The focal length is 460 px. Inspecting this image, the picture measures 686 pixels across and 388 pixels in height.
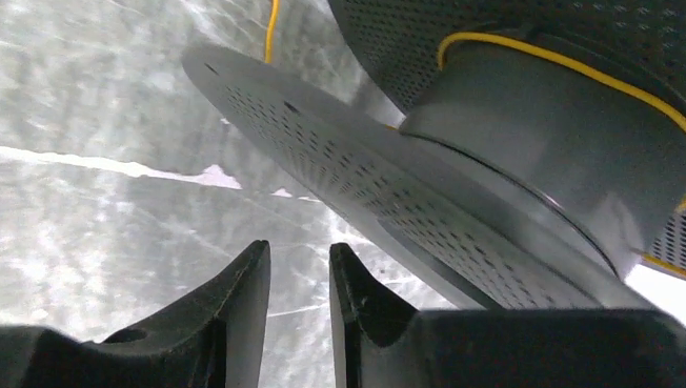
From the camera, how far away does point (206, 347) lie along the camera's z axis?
0.224 ft

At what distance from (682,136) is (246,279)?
11.1 centimetres

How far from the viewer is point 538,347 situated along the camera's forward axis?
3.3 centimetres

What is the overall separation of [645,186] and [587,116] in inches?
0.90

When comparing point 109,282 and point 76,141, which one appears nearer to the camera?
point 76,141

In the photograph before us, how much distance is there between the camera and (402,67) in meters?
0.180

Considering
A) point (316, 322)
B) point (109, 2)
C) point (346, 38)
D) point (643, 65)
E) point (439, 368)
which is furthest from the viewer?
point (316, 322)

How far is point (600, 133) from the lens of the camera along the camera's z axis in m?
0.112

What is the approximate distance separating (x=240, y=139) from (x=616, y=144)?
5.60 inches

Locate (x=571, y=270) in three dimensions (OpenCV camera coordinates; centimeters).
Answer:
(4.0, 1.3, 8.2)

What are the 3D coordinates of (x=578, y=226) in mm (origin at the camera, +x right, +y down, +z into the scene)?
(55, 8, 109)

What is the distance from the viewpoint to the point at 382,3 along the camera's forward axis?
0.153 metres

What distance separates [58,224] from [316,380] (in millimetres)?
210

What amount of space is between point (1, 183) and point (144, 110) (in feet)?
0.181

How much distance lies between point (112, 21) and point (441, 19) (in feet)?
0.360

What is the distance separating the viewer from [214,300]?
0.092 m

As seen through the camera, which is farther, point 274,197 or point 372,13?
point 274,197

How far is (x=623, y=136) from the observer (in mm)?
112

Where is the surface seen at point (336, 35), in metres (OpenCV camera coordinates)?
(-0.003, -0.072, 0.206)

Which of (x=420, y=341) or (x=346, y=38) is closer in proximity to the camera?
(x=420, y=341)

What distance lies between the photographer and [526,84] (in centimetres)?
11.6

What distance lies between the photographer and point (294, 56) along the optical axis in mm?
198

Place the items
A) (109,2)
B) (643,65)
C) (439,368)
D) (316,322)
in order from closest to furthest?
(439,368) → (643,65) → (109,2) → (316,322)
